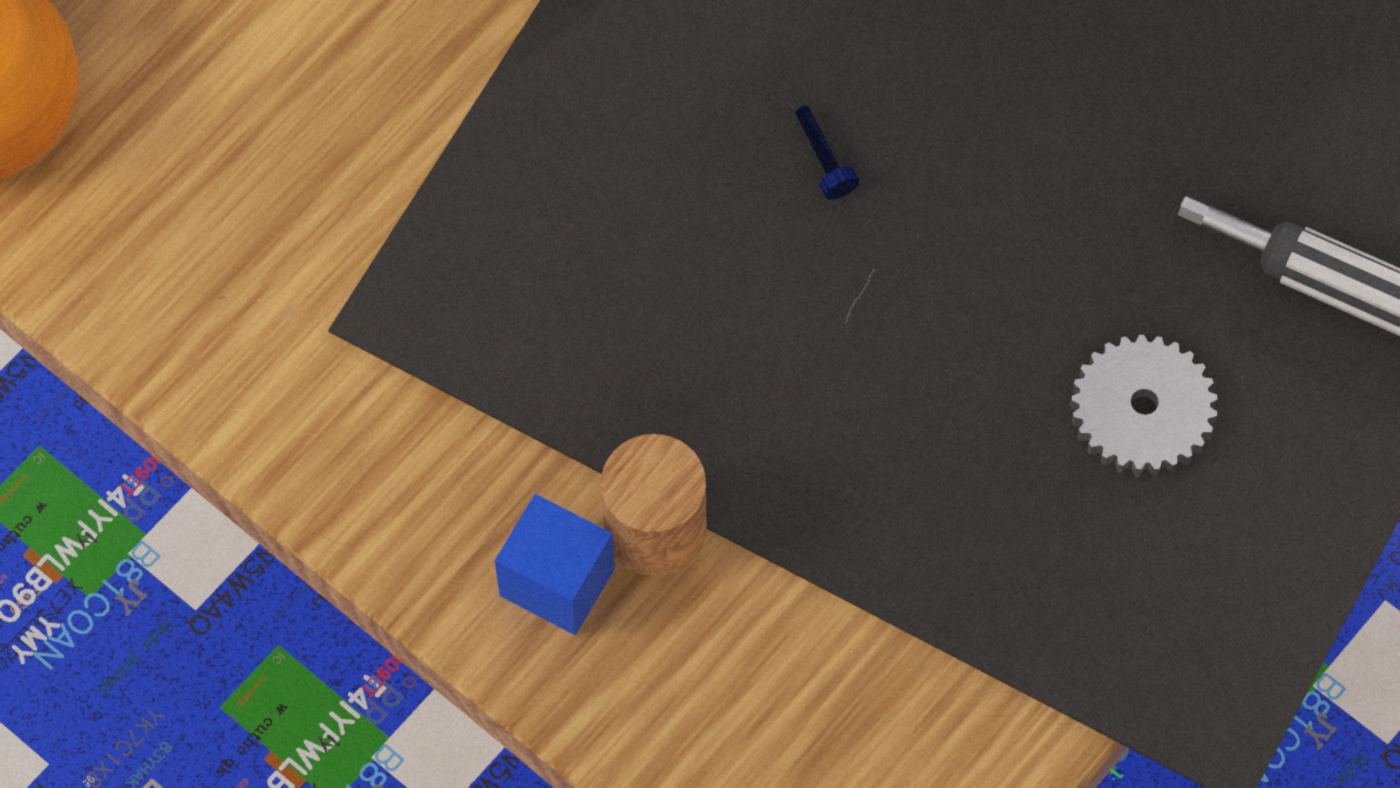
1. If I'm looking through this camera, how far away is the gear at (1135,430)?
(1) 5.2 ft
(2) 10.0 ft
1
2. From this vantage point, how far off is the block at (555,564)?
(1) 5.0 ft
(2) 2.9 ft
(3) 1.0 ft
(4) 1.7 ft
1
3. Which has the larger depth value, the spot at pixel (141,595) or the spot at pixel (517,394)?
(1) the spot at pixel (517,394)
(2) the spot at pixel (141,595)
2
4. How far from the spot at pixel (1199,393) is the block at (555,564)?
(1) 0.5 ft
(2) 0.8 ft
2
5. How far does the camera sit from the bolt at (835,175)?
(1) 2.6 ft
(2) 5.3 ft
2
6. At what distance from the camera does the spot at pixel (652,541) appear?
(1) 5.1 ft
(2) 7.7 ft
1
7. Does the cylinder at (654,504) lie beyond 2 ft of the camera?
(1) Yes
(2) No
1
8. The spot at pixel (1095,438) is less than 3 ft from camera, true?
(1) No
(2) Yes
1
